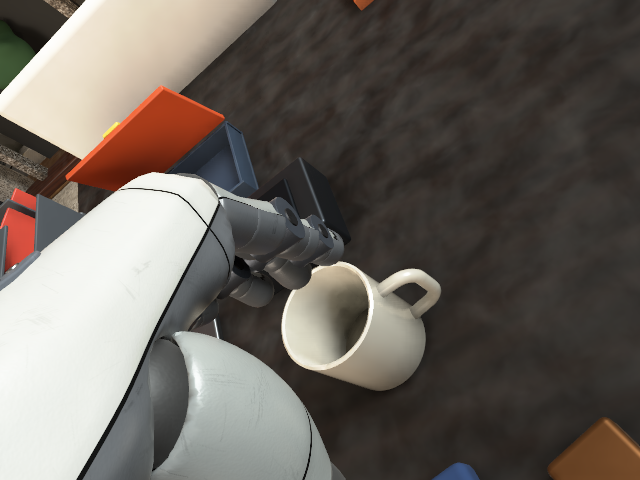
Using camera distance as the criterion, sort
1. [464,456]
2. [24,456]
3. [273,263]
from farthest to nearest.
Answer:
[464,456]
[273,263]
[24,456]

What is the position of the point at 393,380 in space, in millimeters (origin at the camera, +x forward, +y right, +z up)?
(490, 62, -119)

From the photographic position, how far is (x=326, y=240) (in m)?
0.206

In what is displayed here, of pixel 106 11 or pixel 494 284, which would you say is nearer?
pixel 494 284

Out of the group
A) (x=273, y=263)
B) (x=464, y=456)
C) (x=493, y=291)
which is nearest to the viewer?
(x=273, y=263)

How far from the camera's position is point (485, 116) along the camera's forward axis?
0.563 m

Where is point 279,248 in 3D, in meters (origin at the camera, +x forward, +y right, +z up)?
(0.183, -0.013, -0.003)

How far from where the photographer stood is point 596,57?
516 mm

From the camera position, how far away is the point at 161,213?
0.118m

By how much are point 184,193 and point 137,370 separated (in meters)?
0.050

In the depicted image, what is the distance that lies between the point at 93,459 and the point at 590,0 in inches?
23.72

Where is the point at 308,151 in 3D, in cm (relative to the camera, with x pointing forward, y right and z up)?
(70.0, -1.4, 10.7)

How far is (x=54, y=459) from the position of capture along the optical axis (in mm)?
72

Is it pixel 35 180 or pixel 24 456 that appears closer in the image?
pixel 24 456

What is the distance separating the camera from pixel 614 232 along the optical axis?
0.448 metres

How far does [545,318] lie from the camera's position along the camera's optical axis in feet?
1.488

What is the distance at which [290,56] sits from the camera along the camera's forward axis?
80.0cm

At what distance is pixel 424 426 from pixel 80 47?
72.0cm

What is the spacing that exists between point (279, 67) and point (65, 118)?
0.375m

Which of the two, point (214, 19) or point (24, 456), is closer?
point (24, 456)

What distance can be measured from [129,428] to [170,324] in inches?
0.97

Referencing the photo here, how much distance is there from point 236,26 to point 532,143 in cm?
54.4

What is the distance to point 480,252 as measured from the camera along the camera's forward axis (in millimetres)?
509
